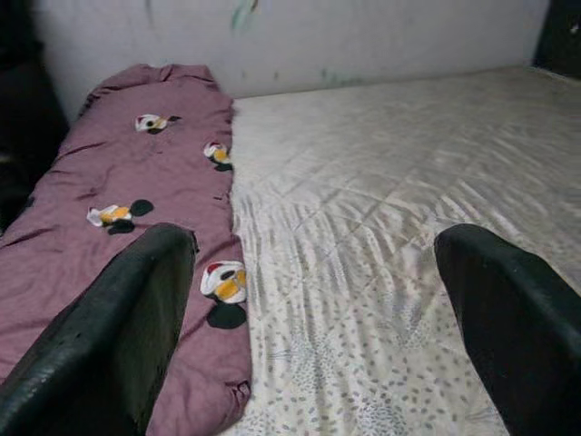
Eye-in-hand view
How far is the surface at x=396, y=113 from the surface at x=120, y=224, in cm?
88.8 cm.
Camera-to-surface at x=328, y=229 range, in cm?
73.4 cm.
In this image, is the surface at x=120, y=224 over 30 cm away from the camera? Reply YES or NO.
YES.
Could you estimate how far the surface at x=242, y=203 is from the camera, in cm?
82.8 cm.
Can you tell me which is farther away, the surface at x=396, y=113 or the surface at x=243, y=301?
The surface at x=396, y=113.
Estimate how far from the lens the surface at x=133, y=27 is. I need it in cm.
126.4 cm.
Give me the range from the camera to the surface at x=158, y=342. I need it in cm.
7.8 cm.
Taking depth into account, what's the distance between the surface at x=242, y=203 and the surface at x=158, y=342, in cm?
75.6 cm.
